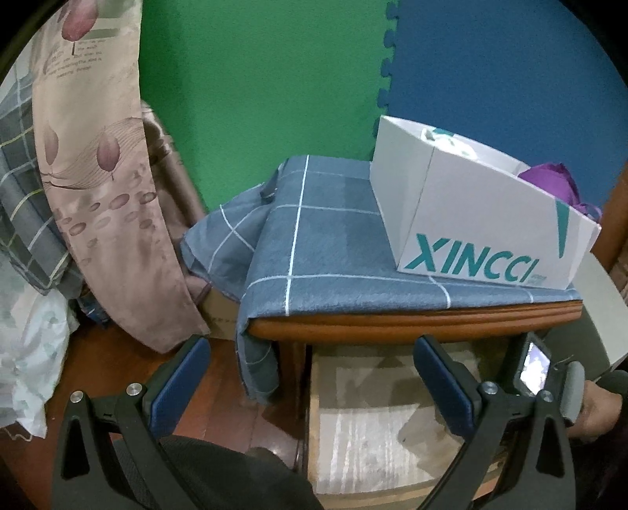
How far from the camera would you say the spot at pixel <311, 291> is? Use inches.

7.0 inches

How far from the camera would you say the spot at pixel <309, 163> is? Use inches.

16.7 inches

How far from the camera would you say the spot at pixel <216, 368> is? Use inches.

23.9 inches

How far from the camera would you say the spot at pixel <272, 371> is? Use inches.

11.2 inches

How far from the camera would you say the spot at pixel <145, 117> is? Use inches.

16.9 inches

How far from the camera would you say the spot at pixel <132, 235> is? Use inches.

16.8 inches

